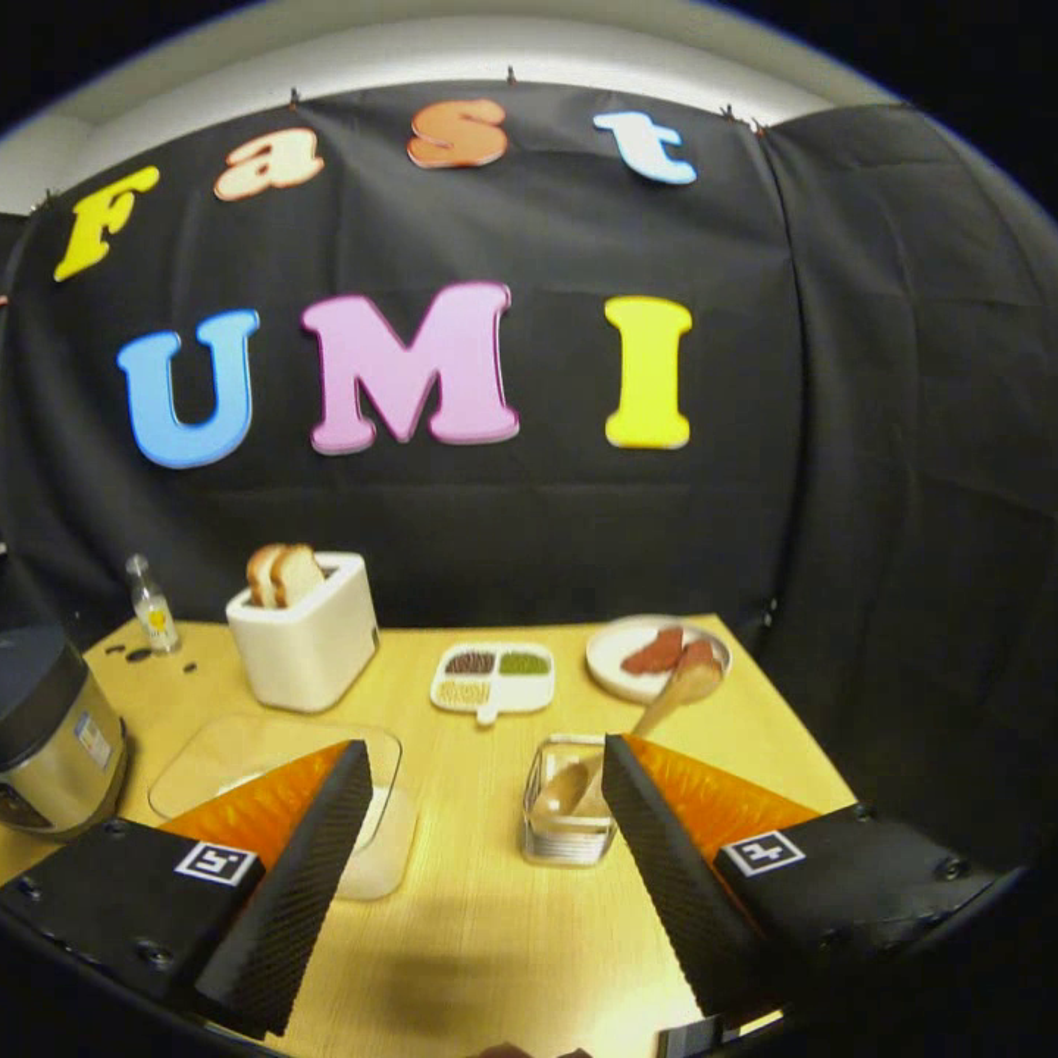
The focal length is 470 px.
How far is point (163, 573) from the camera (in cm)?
80.4
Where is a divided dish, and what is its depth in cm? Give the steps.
Position in the image: (492, 679)
Edge pixels: (430, 686), (555, 681)
Apparent size = √((555 − 430)² + (686 − 681)²) = 125 px
True size ≈ 16.6 cm
Depth = focal length × true size ÷ apparent size = 470 × 16.6 ÷ 125 = 62.4 cm
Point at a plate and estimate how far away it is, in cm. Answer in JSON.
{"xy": [632, 661], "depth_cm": 61.3}
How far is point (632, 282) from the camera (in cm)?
68.6
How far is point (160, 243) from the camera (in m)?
0.568
